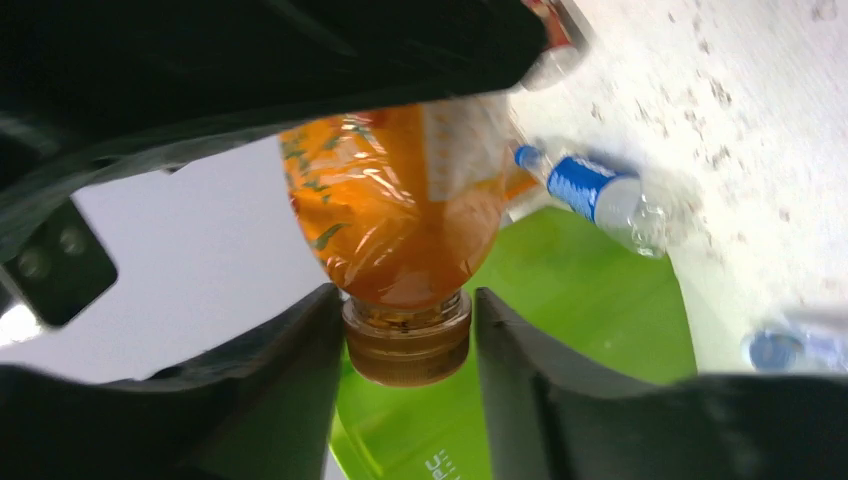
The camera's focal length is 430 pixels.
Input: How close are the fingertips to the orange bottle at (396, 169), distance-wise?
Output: ~6.4 centimeters
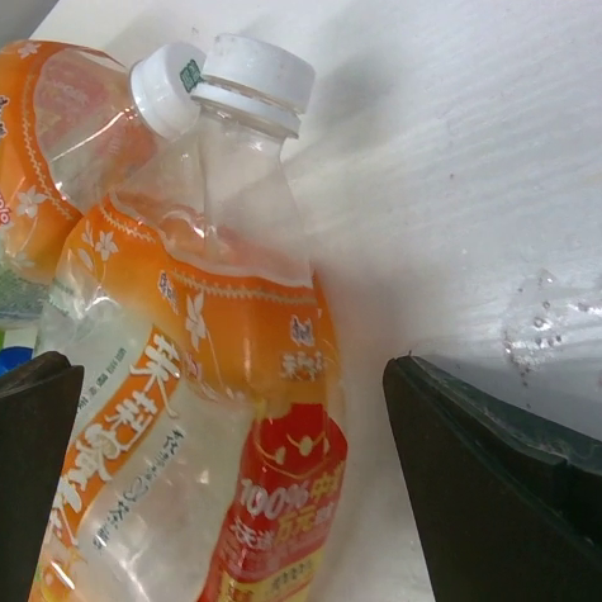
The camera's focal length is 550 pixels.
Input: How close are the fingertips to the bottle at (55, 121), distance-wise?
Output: ~11.2 centimeters
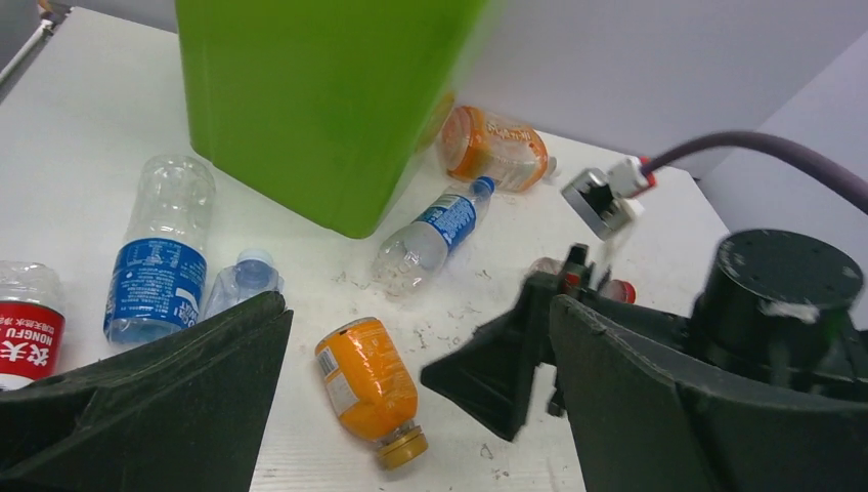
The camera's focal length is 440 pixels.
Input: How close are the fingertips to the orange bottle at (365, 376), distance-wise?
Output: ~22.0 centimeters
